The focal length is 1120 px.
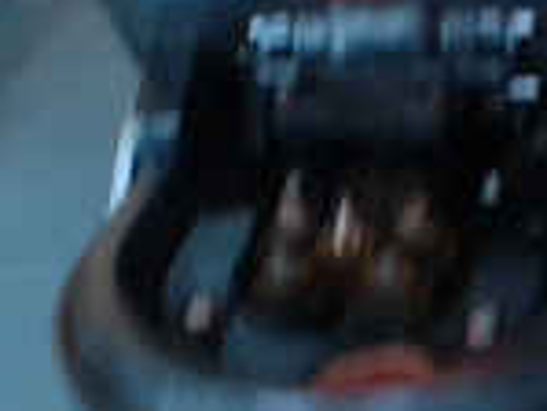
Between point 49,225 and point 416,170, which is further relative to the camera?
point 49,225

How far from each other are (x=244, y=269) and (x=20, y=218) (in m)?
0.40

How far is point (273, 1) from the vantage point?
0.748 feet

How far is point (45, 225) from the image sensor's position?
0.58m

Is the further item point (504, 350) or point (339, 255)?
point (339, 255)

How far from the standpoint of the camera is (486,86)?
0.22 m

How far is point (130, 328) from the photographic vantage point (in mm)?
182

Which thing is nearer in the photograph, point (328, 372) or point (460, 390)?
point (460, 390)

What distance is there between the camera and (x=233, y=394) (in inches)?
6.49

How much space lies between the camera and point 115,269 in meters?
0.20

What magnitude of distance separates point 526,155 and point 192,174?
7.0 centimetres

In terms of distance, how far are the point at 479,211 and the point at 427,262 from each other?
0.03 m

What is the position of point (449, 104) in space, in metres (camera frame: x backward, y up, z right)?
(-0.214, 0.019, 0.034)

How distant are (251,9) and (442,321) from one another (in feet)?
0.27

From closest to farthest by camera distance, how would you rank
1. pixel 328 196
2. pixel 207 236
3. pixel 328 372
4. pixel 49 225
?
pixel 328 372 → pixel 328 196 → pixel 207 236 → pixel 49 225

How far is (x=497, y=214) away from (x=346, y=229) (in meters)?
0.04

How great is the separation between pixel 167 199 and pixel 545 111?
0.267ft

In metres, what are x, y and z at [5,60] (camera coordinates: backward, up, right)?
(-0.661, 0.086, -0.158)

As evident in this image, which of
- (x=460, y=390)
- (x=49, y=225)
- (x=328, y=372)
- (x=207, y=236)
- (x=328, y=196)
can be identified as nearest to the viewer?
(x=460, y=390)

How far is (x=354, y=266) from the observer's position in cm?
19.5

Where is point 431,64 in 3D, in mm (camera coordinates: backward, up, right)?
(-221, 28, 31)

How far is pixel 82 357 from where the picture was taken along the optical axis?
0.601 ft

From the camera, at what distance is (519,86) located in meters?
0.23
